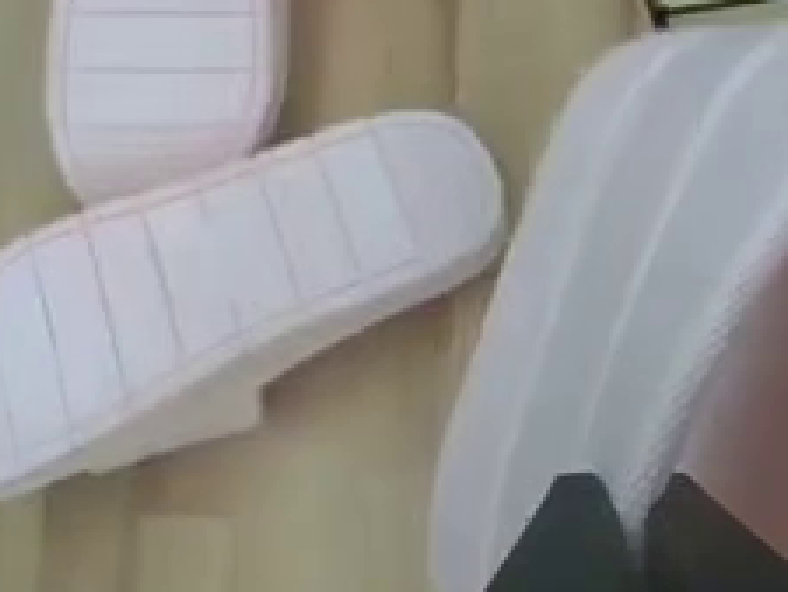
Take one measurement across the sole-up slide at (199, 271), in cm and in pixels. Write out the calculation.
Physical size ≈ 10.2 cm
Endpoints: (171, 186), (252, 425)
Size in the image = √((252 - 171)² + (425 - 186)²) = 252 px
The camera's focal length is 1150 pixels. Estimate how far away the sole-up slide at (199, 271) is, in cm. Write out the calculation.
Distance from the camera = focal length × physical size / size in the image = 1150 × 10.2 / 252 = 46.5 cm
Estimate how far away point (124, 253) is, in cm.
45.5
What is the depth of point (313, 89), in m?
0.52
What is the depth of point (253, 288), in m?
0.44
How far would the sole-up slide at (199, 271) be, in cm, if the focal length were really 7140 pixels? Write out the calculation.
Distance from the camera = focal length × physical size / size in the image = 7140 × 10.2 / 252 = 289.0 cm
